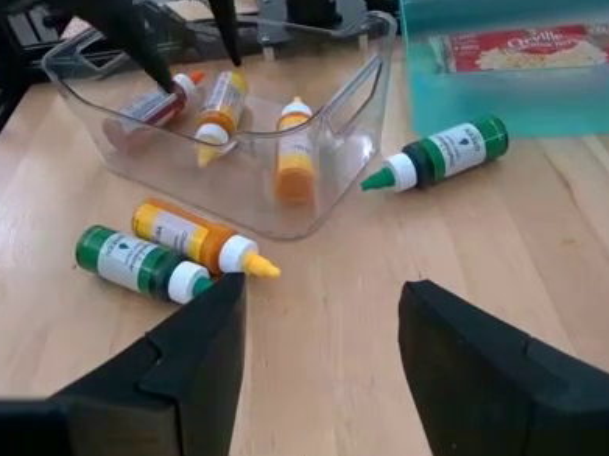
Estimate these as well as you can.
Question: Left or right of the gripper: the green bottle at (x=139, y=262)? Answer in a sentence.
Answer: Compared with the jaws, the green bottle at (x=139, y=262) is off to the left.

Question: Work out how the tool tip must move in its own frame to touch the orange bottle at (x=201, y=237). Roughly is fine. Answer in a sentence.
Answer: The fingertips will meet the orange bottle at (x=201, y=237) after a gripper-frame move of 6 centimeters left, 8 centimeters down and 22 centimeters forward.

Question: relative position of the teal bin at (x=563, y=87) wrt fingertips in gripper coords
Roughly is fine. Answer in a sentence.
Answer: Reaching the teal bin at (x=563, y=87) means the fingers travel 20 centimeters right, 1 centimeter up and 30 centimeters forward.

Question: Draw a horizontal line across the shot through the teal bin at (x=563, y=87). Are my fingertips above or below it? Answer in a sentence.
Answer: In the shot, the fingertips are below the teal bin at (x=563, y=87).

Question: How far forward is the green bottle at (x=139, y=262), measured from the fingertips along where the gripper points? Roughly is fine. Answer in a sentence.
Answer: The green bottle at (x=139, y=262) lies ahead of the gripper tips, along the gripper axis, by 21 centimeters.

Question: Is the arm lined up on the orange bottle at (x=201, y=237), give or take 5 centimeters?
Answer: no

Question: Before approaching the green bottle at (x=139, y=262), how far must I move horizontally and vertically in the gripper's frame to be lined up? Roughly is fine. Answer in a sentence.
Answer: The alignment correction needed for the green bottle at (x=139, y=262) in the end effector's frame is 11 centimeters left and 10 centimeters down.

